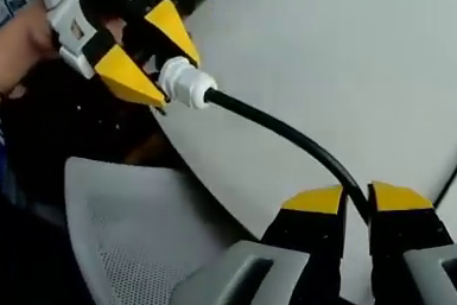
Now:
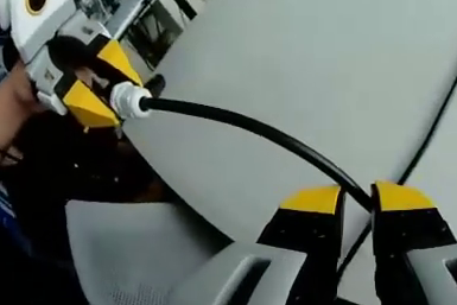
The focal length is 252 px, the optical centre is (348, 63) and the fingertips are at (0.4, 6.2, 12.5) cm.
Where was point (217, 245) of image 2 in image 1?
[222, 222]
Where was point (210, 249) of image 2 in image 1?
[214, 226]
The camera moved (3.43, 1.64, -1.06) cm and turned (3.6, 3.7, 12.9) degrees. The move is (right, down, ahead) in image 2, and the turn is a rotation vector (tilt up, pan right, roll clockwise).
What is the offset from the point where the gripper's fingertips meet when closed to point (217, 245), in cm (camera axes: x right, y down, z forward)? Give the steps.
Match in image 1: (222, 222)
Lens distortion: too large to triangulate
Estimated depth ≈ 22.3 cm
Right of the camera ≈ -16.5 cm
Down from the camera ≈ 22.9 cm
From the fingertips = (right, down, depth) - fingertips = (-16.5, 22.9, 22.3) - (0.4, 6.2, 12.5) = (-16.9, 16.7, 9.8) cm
Between the fingers? no
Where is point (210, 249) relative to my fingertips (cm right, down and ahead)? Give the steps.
Match in image 1: (214, 226)
Lens distortion: too large to triangulate
Estimated depth ≈ 21.3 cm
Right of the camera ≈ -17.2 cm
Down from the camera ≈ 23.3 cm
From the fingertips = (right, down, depth) - fingertips = (-17.2, 23.3, 21.3) - (0.4, 6.2, 12.5) = (-17.6, 17.1, 8.8) cm
Between the fingers? no
